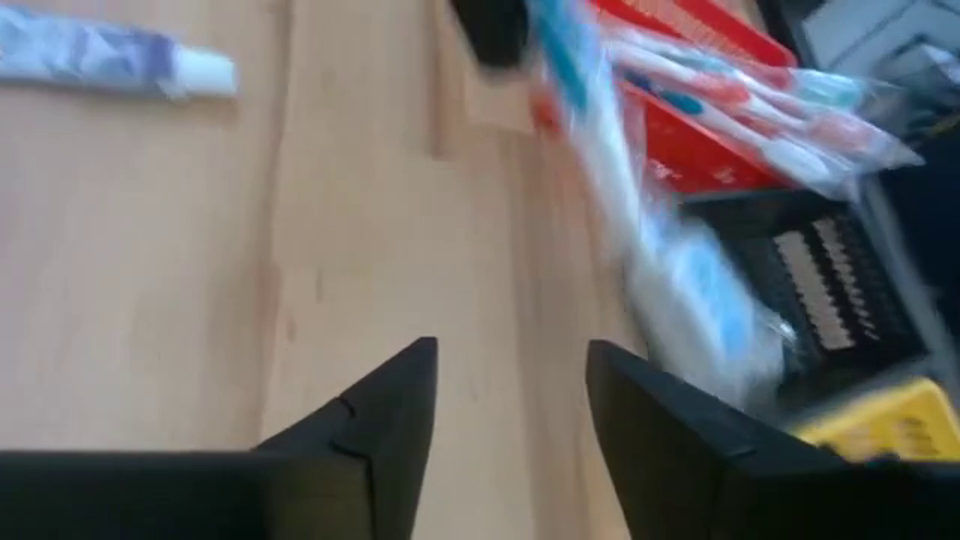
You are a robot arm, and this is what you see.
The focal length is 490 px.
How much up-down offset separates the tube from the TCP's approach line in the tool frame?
To line the gripper up with the tube in its own frame, it must move 70 millimetres up.
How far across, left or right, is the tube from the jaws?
The left/right displacement of the tube relative to the tool tip is 171 millimetres to the left.
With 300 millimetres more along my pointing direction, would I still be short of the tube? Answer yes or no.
no
